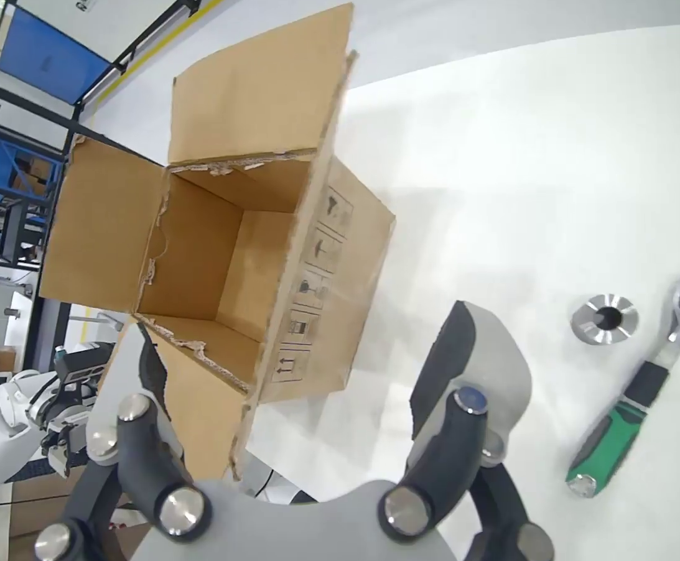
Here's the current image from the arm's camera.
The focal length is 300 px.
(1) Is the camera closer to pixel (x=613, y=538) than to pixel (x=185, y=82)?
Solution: yes
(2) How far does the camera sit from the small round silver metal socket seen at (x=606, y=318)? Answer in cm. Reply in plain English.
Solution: From where the picture was taken, the small round silver metal socket seen at (x=606, y=318) is about 24.3 centimetres away.
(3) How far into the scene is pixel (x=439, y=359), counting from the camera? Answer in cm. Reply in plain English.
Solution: Pixel (x=439, y=359) lies at roughly 9.5 centimetres from the camera.
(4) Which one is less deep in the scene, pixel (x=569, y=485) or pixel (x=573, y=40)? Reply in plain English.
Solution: Comparing pixel (x=569, y=485) with pixel (x=573, y=40), the nearer to the camera is pixel (x=569, y=485).
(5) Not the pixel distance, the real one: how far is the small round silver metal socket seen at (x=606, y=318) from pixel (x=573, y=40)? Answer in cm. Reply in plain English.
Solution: Measured in 3D, the distance from the small round silver metal socket seen at (x=606, y=318) to pixel (x=573, y=40) is 29.6 centimetres.
